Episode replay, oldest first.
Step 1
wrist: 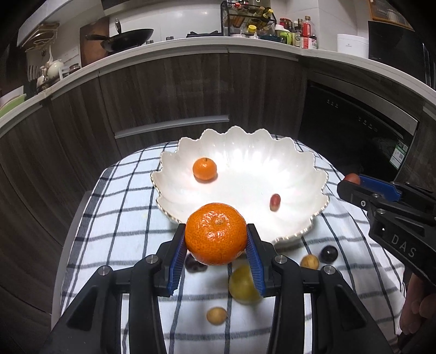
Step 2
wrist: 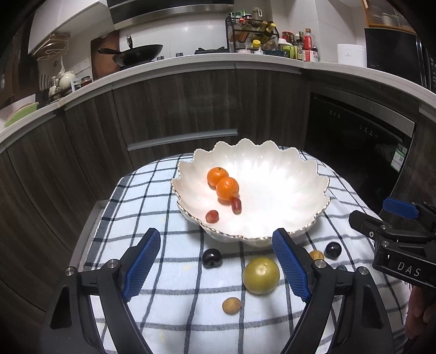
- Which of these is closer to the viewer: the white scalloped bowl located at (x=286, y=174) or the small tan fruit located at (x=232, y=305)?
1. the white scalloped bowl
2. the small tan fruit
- 2.
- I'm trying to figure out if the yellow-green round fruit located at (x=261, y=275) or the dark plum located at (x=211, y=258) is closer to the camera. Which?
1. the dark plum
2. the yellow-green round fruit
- 2.
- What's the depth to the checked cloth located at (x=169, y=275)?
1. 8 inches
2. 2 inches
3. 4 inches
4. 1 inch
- 1.
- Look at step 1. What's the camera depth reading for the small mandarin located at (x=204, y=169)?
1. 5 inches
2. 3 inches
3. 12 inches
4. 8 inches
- 3.
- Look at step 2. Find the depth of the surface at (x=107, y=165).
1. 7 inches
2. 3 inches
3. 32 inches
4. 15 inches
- 3.
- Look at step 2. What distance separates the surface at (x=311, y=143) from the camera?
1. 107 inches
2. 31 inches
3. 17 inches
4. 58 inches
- 2.
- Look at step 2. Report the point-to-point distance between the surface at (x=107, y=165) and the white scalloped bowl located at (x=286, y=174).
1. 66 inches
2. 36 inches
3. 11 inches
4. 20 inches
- 2.
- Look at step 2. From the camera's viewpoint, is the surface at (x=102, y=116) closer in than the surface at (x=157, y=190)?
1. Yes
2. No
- 2.
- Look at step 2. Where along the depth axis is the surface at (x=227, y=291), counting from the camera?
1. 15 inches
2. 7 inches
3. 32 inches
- 2.
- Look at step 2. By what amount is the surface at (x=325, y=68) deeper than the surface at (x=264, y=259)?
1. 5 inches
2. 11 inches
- 2.
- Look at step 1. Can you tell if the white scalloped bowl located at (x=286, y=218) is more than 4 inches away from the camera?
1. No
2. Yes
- 2.
